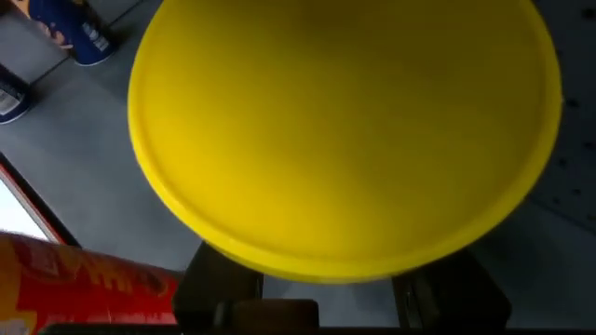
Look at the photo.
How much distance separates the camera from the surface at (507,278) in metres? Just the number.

0.245

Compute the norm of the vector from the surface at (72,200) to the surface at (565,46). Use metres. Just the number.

0.428

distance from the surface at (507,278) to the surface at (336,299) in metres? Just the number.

0.137

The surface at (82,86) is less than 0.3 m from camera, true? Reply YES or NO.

NO

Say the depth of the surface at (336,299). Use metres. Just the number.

0.253

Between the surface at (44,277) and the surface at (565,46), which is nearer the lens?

surface at (44,277)

